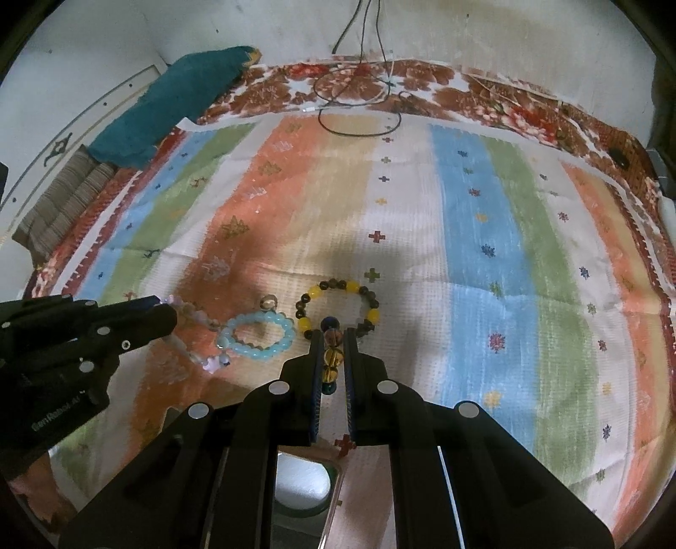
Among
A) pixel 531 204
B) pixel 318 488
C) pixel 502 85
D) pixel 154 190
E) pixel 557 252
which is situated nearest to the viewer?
pixel 318 488

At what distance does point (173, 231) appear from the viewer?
0.342 m

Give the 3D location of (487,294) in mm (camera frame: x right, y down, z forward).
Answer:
(162, 19, 247)

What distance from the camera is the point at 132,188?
44.1cm

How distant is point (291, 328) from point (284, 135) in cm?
38.7

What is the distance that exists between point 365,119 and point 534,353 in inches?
19.95

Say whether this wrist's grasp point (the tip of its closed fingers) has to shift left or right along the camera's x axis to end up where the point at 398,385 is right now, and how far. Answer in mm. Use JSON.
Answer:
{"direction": "right", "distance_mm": 19}

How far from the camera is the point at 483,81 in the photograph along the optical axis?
511 millimetres

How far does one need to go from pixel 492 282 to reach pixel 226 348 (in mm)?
294

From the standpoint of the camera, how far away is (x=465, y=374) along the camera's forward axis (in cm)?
20.9

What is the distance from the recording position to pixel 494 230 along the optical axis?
295 millimetres

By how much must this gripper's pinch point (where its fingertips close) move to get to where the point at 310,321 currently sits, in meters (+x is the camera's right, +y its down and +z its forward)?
(-0.027, 0.008, 0.126)

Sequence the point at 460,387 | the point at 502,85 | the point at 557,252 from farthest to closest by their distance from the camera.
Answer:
1. the point at 502,85
2. the point at 557,252
3. the point at 460,387

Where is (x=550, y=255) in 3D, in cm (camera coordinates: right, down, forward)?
(29.5, -3.0, 26.8)

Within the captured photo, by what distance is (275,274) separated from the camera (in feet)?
0.943

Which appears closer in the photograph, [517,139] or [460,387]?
[460,387]

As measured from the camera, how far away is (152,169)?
466mm

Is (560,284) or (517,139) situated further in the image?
(517,139)

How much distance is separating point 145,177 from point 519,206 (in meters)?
0.753

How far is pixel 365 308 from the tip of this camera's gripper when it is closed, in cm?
13.1

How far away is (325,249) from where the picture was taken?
0.985 ft

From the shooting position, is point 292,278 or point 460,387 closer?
point 460,387

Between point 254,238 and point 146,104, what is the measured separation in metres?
0.677

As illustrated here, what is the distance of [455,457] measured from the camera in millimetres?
52

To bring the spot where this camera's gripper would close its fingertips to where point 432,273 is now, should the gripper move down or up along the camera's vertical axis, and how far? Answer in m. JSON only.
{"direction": "up", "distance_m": 0.040}

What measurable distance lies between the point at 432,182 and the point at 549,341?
0.270 meters

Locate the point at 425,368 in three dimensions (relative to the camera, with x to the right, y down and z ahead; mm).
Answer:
(80, 83, 216)
